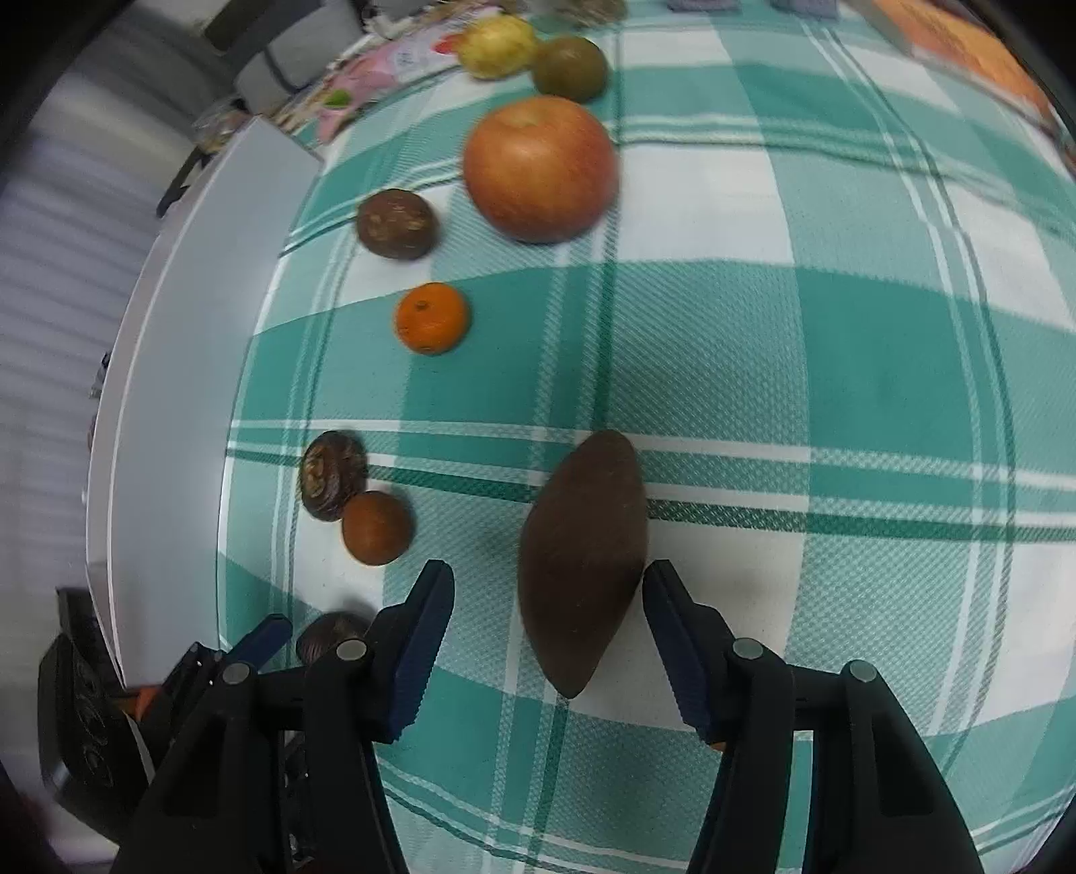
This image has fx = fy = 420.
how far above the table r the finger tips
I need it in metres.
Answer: 0.017 meters
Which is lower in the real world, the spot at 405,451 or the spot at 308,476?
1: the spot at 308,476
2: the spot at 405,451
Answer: 2
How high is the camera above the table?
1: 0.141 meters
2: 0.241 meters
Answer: 1
